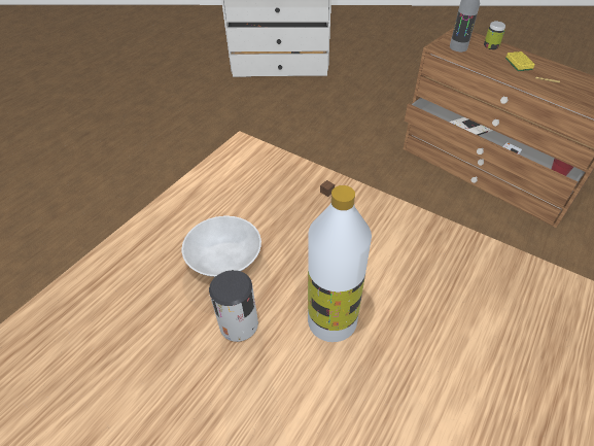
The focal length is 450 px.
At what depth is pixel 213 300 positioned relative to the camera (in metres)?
0.69

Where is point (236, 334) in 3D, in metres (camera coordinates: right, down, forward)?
(-0.100, 0.183, 0.749)

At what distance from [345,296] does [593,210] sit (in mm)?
1863

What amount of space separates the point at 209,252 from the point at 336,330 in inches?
12.16

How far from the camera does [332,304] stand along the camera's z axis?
678mm

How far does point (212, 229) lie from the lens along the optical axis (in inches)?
36.13

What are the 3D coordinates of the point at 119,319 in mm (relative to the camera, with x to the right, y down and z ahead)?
(-307, 169, 807)

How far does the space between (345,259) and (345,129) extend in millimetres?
1913

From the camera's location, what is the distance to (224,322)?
0.73 m

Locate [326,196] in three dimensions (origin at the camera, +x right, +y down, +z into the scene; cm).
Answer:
(6.6, -5.9, 100.4)

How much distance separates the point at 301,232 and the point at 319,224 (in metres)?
0.34

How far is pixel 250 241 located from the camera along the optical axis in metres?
0.90

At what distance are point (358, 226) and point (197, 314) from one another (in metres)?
0.37

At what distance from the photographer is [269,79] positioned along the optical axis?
2748 millimetres

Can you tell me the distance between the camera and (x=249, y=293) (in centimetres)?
69.7

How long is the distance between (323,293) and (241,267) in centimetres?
24.7

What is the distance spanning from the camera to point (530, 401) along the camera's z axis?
0.69 meters

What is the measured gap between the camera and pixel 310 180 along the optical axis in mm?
1041
